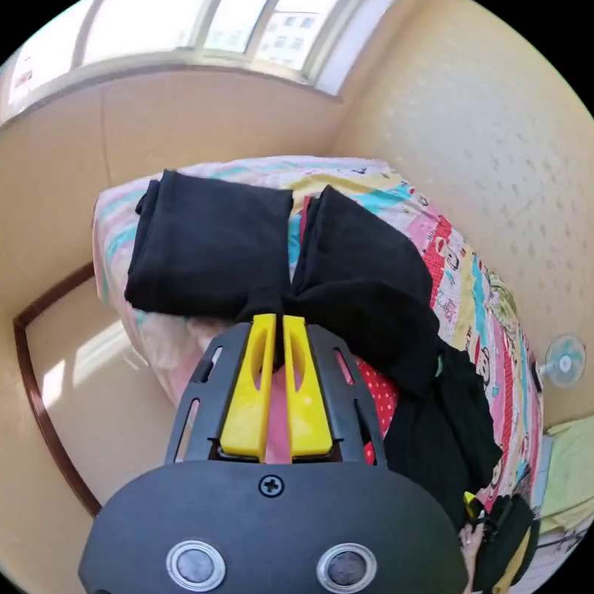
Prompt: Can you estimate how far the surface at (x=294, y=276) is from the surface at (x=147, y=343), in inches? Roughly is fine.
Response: 13 in

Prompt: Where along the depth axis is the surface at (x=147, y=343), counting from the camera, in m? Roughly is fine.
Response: Approximately 0.34 m.

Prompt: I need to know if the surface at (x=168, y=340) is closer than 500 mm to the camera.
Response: Yes

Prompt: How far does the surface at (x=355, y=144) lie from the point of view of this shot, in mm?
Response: I'd estimate 1796 mm.

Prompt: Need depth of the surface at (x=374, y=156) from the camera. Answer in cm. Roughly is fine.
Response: About 175 cm.

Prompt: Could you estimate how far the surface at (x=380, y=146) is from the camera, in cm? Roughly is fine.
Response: 167 cm, roughly.

